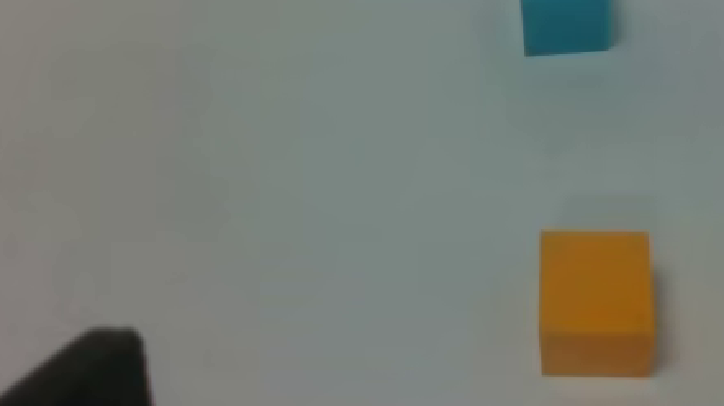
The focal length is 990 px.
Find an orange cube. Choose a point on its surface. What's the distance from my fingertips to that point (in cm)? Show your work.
Where the fingertips would meet: pixel (494, 361), depth ~ 12.0 cm
Orange cube: pixel (595, 274), depth ~ 35.3 cm
Ahead = object depth - fingertip depth = 35.3 - 12.0 = 23.3 cm
Right of the fingertips ~ 4.1 cm
Down from the fingertips ~ 2.7 cm
Straight-line distance = sqrt(ahead**2 + right**2 + down**2) = sqrt(23.3**2 + 4.1**2 + 2.7**2) = 23.8 cm
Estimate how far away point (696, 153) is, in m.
0.430
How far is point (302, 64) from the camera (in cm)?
47.1
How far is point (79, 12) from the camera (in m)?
0.498
